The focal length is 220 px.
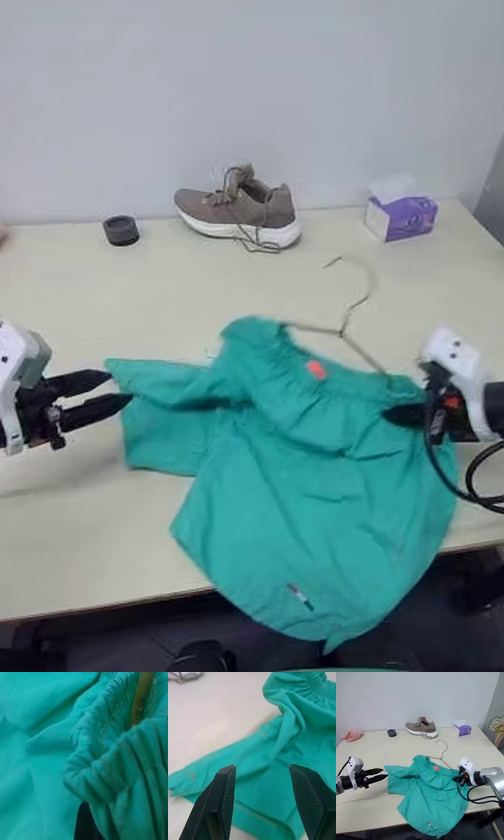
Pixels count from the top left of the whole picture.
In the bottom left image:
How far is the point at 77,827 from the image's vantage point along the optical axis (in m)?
0.066

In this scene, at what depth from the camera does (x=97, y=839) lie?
0.200 feet

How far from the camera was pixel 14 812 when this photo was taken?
13.0cm

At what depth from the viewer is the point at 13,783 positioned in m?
0.131

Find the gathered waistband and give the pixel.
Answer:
(151,745)

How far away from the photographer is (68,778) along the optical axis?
2.62 inches

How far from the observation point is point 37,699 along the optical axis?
0.120 m

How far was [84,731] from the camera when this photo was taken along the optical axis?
6.6cm

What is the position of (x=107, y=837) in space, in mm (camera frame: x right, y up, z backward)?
(6, -22, -61)

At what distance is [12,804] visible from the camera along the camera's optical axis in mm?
131
